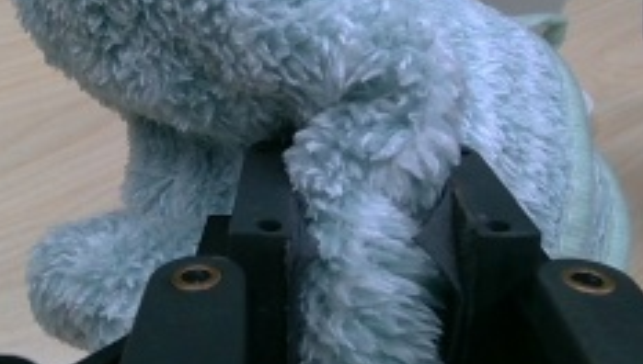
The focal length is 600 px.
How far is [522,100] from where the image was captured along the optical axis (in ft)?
0.369

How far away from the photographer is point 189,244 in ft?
0.333

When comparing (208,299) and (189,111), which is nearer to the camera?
(208,299)

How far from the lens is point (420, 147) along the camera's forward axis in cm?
8.7

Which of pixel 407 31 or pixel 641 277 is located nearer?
pixel 407 31

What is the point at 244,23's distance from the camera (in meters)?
0.081

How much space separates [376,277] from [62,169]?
225mm

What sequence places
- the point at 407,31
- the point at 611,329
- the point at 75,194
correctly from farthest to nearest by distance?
the point at 75,194 → the point at 407,31 → the point at 611,329

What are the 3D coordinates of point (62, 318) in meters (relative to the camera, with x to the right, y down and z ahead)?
(-0.042, 0.022, 0.097)

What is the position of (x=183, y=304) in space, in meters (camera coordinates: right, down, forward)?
(-0.015, 0.013, 0.066)

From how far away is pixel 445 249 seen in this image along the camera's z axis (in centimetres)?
8.4

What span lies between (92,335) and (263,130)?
4.3 centimetres

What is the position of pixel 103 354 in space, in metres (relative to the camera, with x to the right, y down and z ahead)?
(-0.026, 0.020, 0.071)

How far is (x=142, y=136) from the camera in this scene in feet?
0.367

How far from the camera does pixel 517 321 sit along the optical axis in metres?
0.076

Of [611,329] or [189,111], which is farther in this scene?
[189,111]

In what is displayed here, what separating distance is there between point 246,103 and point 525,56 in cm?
6.2

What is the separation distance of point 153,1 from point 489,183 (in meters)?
0.055

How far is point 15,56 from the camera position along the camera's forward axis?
0.321 metres

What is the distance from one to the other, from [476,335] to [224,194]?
48 millimetres

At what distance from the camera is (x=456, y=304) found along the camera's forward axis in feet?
0.266

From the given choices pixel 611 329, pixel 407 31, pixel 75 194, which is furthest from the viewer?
pixel 75 194

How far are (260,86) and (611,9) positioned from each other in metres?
0.439
